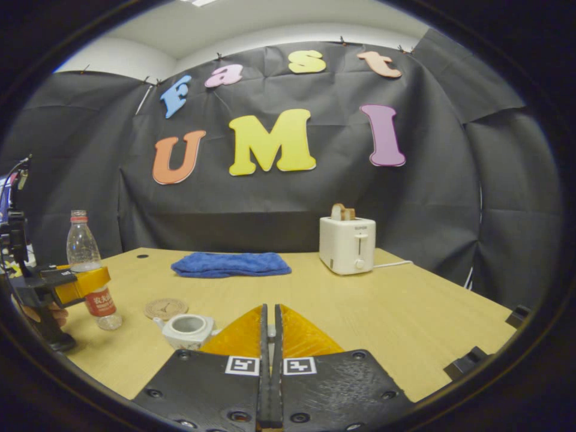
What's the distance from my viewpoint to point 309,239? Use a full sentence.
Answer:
From the viewpoint of this photo, point 309,239 is 72.4 cm away.
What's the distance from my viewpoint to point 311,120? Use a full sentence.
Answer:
From the viewpoint of this photo, point 311,120 is 69.4 cm away.
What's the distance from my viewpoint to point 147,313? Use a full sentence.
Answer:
From the viewpoint of this photo, point 147,313 is 23.4 cm away.
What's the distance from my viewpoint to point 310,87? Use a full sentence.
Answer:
From the viewpoint of this photo, point 310,87 is 70.8 cm away.
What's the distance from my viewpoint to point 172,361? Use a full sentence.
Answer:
From the viewpoint of this photo, point 172,361 is 5.0 cm away.
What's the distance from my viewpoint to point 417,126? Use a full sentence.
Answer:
From the viewpoint of this photo, point 417,126 is 60.1 cm away.
